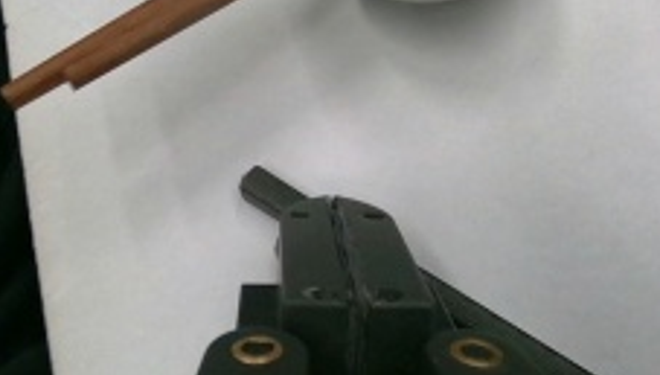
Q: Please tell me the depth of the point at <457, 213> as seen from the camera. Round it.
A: Close to 12 cm.
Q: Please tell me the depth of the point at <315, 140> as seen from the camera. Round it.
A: Close to 13 cm.
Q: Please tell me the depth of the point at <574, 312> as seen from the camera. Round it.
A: Close to 11 cm.
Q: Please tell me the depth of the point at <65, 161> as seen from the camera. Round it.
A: Close to 13 cm.
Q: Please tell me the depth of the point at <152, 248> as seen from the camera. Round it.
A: Close to 12 cm.
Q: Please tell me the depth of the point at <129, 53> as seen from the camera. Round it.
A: Close to 11 cm.
